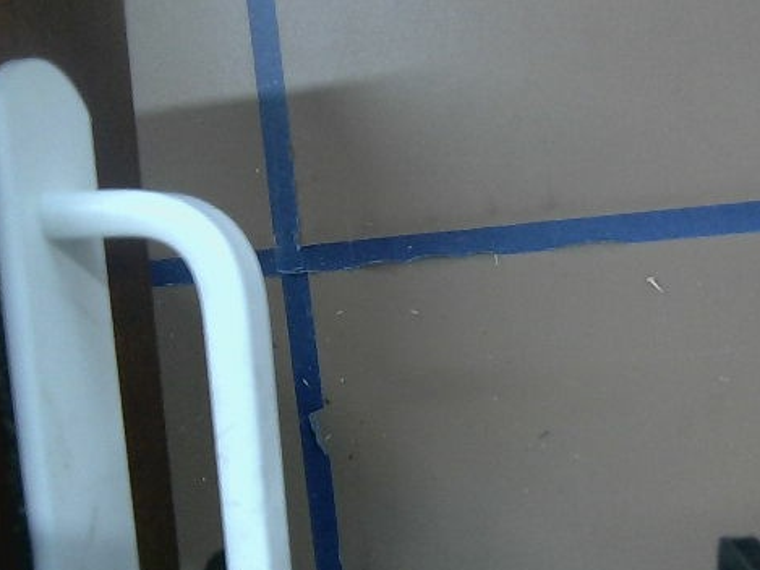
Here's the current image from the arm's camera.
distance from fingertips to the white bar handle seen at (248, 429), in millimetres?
65
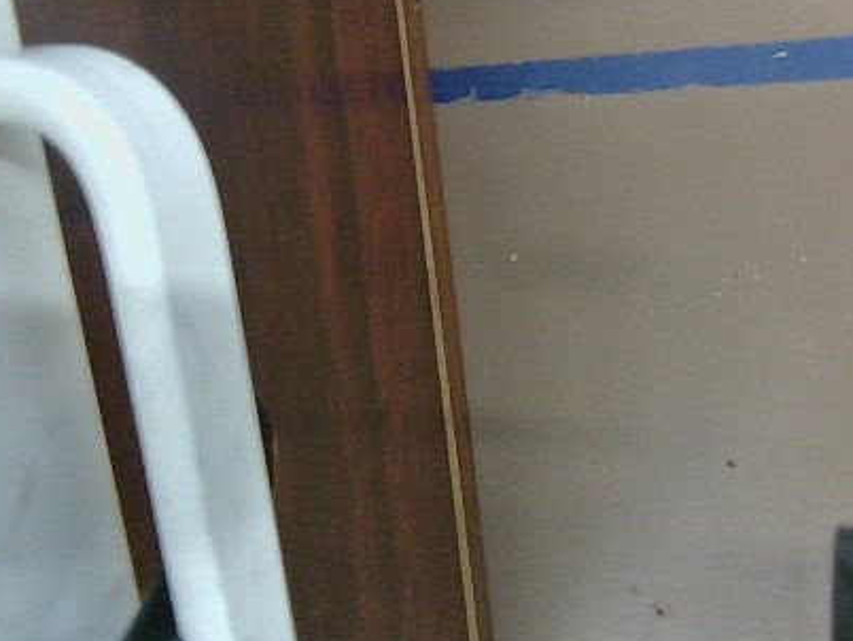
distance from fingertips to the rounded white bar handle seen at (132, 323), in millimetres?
81
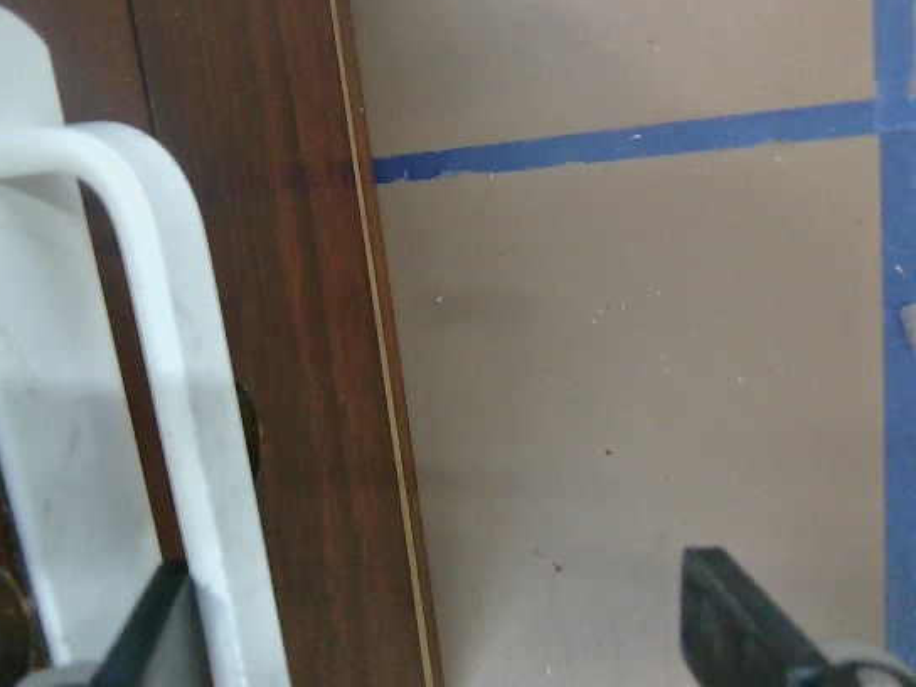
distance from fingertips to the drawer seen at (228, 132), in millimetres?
118
